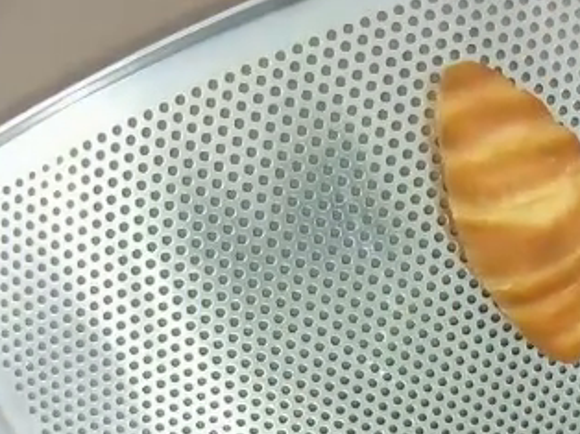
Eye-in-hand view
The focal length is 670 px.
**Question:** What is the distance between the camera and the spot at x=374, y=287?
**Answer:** 316 mm

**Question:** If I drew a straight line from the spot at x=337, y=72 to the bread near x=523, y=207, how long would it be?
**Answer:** 103 mm

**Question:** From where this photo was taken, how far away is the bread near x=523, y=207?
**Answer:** 259 mm

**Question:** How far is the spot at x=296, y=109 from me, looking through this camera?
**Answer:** 304 mm

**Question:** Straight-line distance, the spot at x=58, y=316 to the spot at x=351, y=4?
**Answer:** 204 mm

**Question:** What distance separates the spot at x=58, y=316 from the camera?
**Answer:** 322 mm

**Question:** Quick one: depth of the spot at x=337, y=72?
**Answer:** 300 mm

